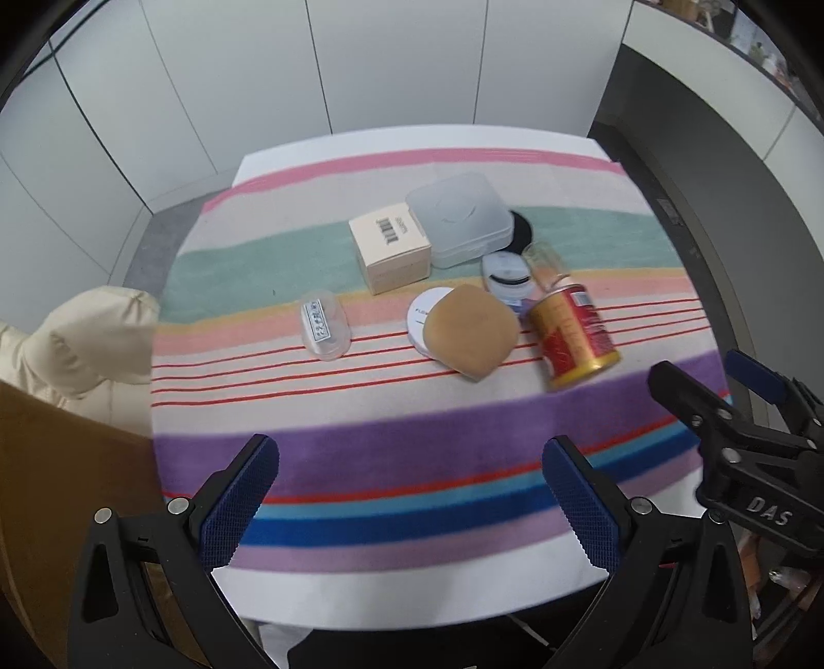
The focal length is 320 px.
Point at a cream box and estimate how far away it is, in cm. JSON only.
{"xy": [392, 246], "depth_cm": 22.2}
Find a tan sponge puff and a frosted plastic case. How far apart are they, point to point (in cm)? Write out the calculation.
Tan sponge puff: at (473, 330), depth ≈ 20.3 cm
Frosted plastic case: at (461, 219), depth ≈ 24.5 cm
Offset in the image plane ≈ 9.4 cm
Depth offset = 24.5 - 20.3 = 4.2 cm
Straight-line distance = sqrt(offset in the image plane^2 + depth offset^2) = sqrt(9.4^2 + 4.2^2) = 10.3 cm
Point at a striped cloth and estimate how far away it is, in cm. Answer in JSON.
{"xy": [392, 453], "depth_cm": 21.0}
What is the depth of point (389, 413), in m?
0.220
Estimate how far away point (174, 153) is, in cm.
79.7
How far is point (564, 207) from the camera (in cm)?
29.1
